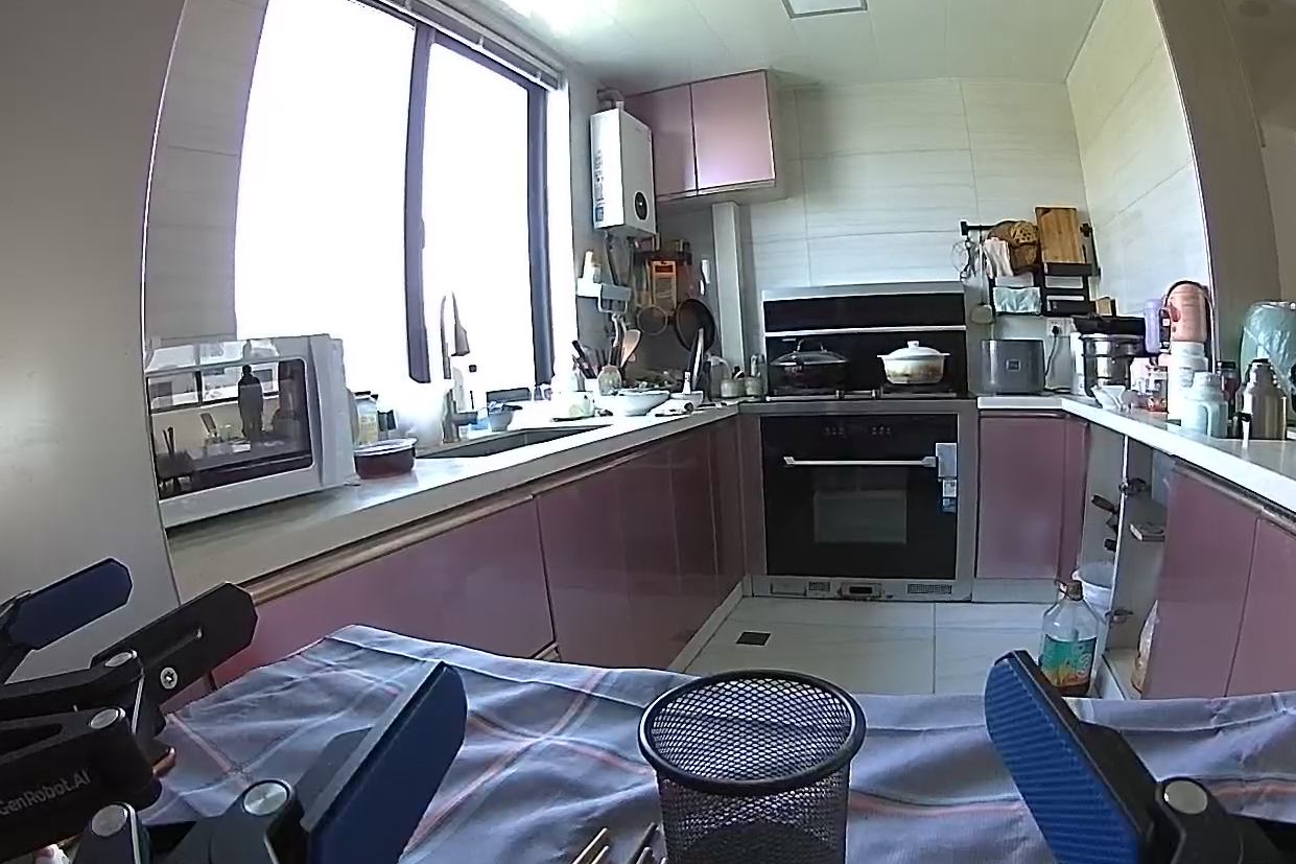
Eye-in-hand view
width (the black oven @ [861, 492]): 75 centimetres
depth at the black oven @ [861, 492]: 242 centimetres
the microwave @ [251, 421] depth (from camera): 75 centimetres
